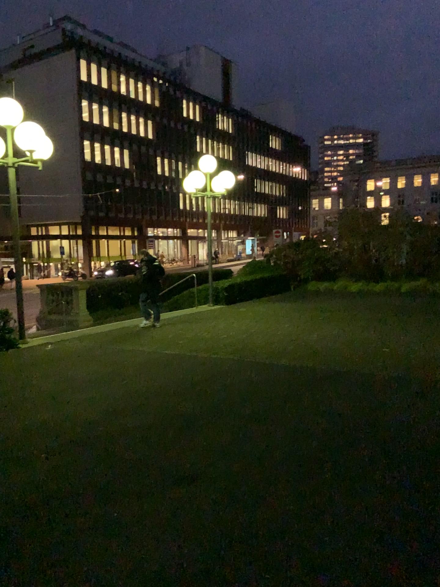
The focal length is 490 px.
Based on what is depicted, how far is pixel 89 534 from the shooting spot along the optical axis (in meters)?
2.76

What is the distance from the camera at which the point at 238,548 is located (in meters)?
2.59

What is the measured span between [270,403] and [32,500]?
2.47m

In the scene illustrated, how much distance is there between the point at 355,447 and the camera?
384cm

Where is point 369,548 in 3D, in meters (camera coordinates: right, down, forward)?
(0.79, 1.37, 2.56)

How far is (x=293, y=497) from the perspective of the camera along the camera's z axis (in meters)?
3.11

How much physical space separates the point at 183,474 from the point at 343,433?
1474 mm

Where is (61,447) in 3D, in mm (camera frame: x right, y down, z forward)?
(-1295, 1319, 4008)

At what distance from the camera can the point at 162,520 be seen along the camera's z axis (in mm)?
2873

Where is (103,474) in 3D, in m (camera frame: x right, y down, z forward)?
(-0.83, 1.34, 3.48)

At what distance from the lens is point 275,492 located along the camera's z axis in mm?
3166

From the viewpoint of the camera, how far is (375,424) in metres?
4.30

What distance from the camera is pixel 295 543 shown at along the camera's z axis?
2.62m

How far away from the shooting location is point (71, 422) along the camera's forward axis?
15.0 feet
